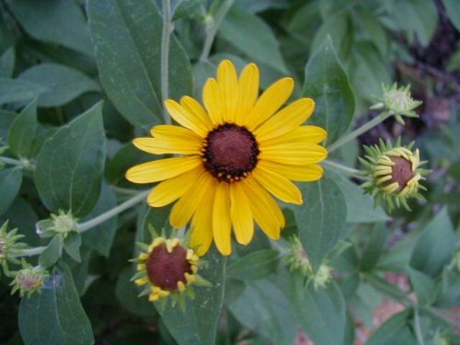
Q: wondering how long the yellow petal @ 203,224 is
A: Around 2.7cm long.
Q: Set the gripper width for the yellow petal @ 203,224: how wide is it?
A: I'd say 0.7cm.
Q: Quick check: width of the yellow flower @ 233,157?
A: Around 6.3cm, I'd say.
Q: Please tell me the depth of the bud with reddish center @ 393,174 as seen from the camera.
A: Close to 29.4cm.
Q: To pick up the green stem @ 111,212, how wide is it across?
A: Somewhere near 0.3cm.
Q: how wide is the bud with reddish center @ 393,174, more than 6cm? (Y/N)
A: N
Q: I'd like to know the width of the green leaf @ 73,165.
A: About 2.5cm.
